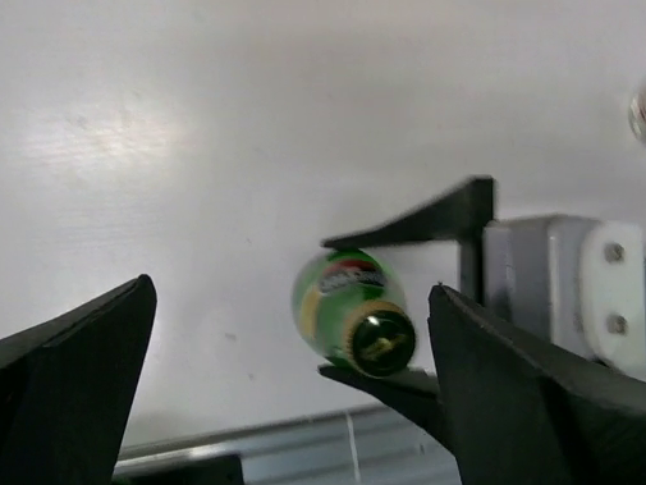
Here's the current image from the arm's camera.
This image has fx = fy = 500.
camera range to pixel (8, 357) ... 8.5 centimeters
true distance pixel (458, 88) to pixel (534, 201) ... 13.2 centimeters
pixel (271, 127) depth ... 42.5 centimeters
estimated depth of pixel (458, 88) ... 46.0 centimeters
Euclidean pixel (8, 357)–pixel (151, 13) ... 38.0 centimeters
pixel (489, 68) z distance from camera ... 46.5 centimeters
